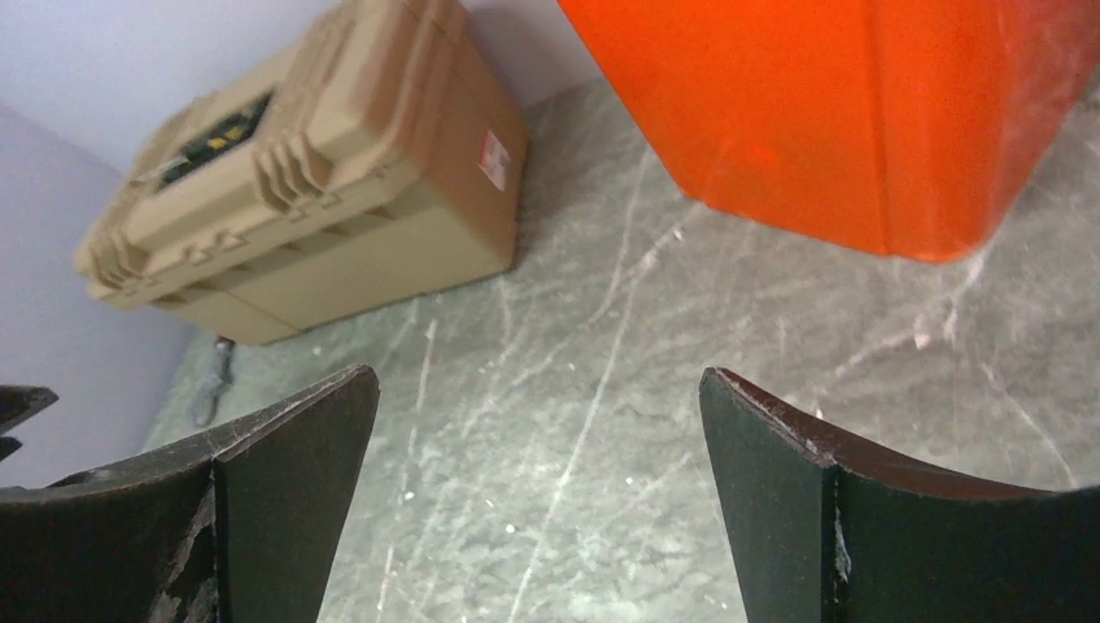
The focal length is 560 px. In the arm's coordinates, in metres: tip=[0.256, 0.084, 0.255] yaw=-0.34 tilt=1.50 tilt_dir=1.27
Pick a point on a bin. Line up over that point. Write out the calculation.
Bin: pixel (314, 201)
Going straight down, the gripper lands at: (770, 554)
Offset right in the image ≈ -0.243 m
Offset up in the image ≈ 0.242 m
Image right, in the arm's axes = (cos(yaw), sin(yaw)) = (cos(-0.34), sin(-0.34)) = (0.943, -0.333)
Image up, in the arm's axes = (-sin(yaw), cos(yaw)) = (0.333, 0.943)
Move = offset right × image right + offset up × image up = -0.243 × (0.943, -0.333) + 0.242 × (0.333, 0.943) = (-0.149, 0.309) m
Target = tip + move = (0.256, 0.084) + (-0.149, 0.309) = (0.107, 0.393) m
Length of the move = √((-0.149)² + 0.309²) = 0.343 m
Lined up before the move (within 0.02 m)? 0.343 ≥ 0.02, so no
